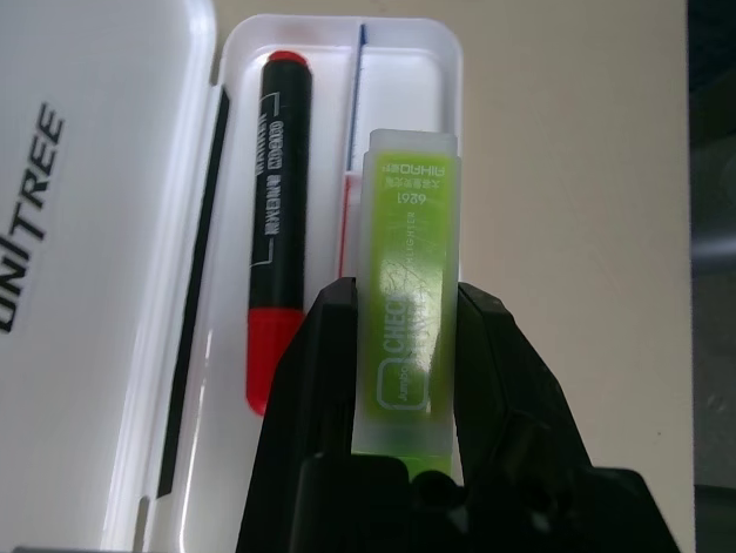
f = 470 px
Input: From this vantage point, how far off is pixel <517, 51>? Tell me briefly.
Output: Maybe 7.0 in.
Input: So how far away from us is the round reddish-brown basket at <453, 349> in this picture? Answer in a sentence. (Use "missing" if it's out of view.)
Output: missing
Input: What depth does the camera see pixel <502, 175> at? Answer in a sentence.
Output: I'd say 6.5 in.
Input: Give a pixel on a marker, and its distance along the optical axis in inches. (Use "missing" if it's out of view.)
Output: <276, 220>, 6.0 in
